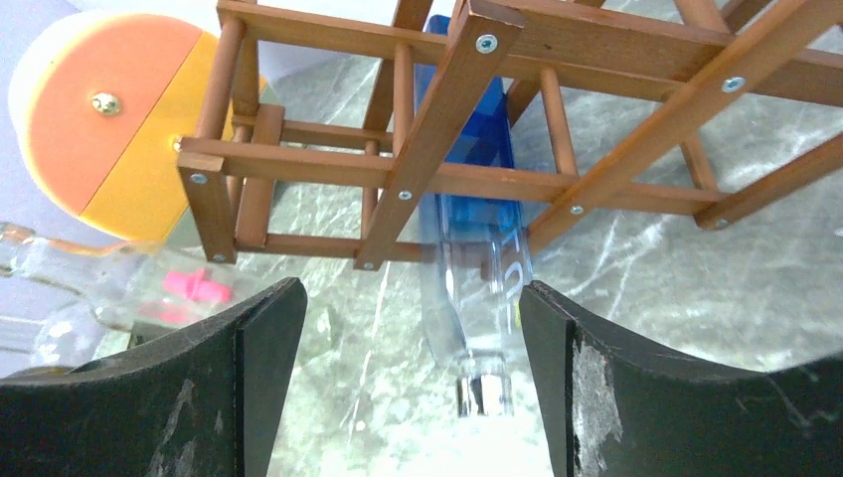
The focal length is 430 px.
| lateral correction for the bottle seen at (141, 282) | left |
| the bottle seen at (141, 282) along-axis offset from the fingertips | 0.076 m |
